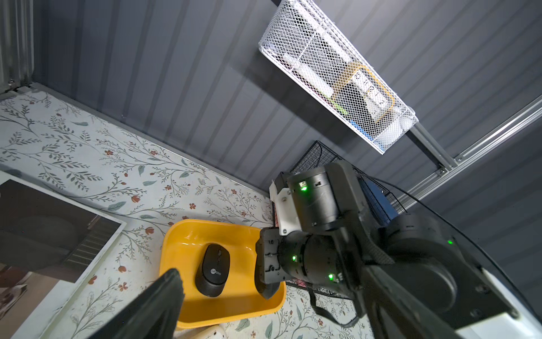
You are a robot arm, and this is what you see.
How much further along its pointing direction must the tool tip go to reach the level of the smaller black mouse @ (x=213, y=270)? I'd say 17.8 cm.
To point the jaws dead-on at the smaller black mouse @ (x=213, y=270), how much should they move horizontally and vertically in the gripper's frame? It's 10.8 cm to the left and 23.4 cm down.
